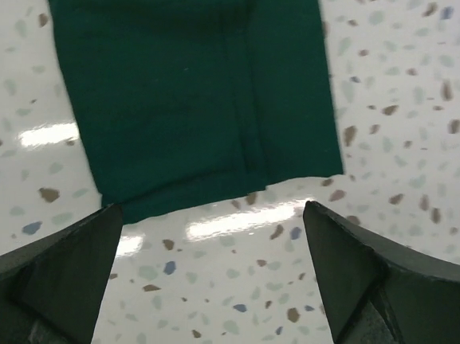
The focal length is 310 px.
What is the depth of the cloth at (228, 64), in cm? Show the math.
Physical span ≈ 25.3 cm
Opposite edges: (69, 95), (323, 47)
Span in pixels = √((323 − 69)² + (95 − 47)²) = 258 px
Distance = focal length × physical span ÷ span in pixels = 310 × 25.3 ÷ 258 = 30.4 cm
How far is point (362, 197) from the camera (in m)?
0.366
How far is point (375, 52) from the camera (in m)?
0.354
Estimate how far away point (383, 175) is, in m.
0.368
